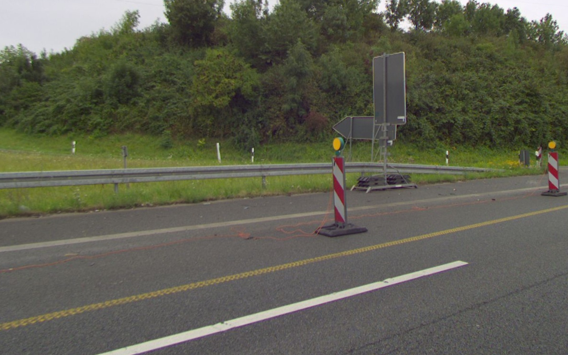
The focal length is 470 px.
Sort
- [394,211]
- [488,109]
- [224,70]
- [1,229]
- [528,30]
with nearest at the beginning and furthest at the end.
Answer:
[1,229] < [394,211] < [224,70] < [488,109] < [528,30]

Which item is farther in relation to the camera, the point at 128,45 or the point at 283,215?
the point at 128,45

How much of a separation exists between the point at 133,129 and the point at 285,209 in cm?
2786

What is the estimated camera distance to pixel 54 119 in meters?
37.4

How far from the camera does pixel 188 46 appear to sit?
4497cm

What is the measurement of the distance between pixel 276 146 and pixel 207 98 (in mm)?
5753

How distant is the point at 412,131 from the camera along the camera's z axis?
33.5 m

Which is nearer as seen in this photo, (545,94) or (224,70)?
(224,70)

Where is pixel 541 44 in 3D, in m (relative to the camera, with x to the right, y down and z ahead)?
(33.66, -16.72, 60.09)

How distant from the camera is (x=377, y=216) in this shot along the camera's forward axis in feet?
29.8

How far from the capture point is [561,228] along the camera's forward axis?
801cm

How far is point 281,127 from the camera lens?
110ft

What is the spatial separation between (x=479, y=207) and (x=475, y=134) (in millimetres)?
26484

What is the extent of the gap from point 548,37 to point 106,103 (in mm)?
59546

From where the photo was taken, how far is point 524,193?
13091mm

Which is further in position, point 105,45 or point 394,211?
point 105,45

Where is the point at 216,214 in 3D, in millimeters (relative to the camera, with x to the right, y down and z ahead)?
(-1320, 675, 9306)

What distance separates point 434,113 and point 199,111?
673 inches

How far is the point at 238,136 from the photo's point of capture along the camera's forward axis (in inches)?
1298

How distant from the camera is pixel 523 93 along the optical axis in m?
39.3

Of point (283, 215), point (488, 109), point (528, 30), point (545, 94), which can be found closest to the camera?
point (283, 215)

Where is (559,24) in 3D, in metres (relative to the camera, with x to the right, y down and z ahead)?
(40.28, -21.43, 66.88)

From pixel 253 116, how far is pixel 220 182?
20866 millimetres
